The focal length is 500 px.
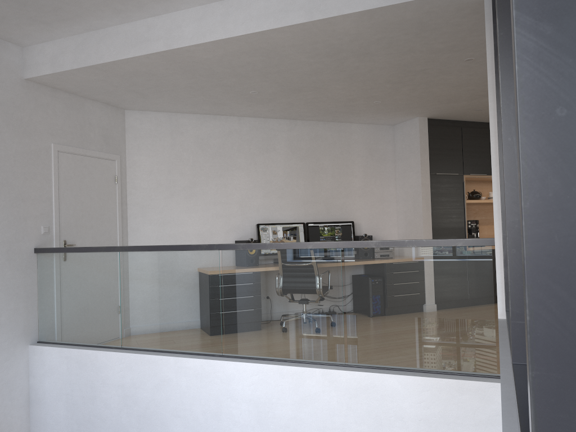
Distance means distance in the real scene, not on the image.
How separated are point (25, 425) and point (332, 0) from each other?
14.8 feet

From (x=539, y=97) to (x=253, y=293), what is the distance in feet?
10.7

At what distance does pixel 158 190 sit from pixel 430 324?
3897 mm

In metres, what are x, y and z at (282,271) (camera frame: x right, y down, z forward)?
(-0.04, 0.42, 3.78)

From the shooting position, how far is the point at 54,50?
4565mm

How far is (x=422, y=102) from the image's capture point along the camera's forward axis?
20.0ft

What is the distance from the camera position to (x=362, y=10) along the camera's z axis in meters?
3.47

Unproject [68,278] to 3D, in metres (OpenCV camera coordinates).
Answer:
(-2.03, 0.58, 4.60)

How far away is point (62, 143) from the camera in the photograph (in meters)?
5.11

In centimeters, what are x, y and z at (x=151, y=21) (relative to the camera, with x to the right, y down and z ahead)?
(-114, -162, 415)

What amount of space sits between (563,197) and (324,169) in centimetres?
628

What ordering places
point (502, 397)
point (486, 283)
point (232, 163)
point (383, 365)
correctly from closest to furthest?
point (502, 397) < point (486, 283) < point (383, 365) < point (232, 163)

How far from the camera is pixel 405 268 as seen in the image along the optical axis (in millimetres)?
3432

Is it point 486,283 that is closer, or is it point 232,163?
point 486,283

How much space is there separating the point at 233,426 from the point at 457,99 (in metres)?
4.49

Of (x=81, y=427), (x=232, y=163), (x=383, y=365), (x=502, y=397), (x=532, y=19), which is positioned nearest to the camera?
(x=532, y=19)

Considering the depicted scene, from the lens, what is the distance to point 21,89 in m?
4.68

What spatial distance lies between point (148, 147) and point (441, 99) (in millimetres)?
3595

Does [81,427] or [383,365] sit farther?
[81,427]

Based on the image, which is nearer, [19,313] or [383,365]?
[383,365]

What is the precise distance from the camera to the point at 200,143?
20.8 ft

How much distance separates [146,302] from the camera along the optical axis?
4.26 metres

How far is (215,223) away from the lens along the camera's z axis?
6377 millimetres
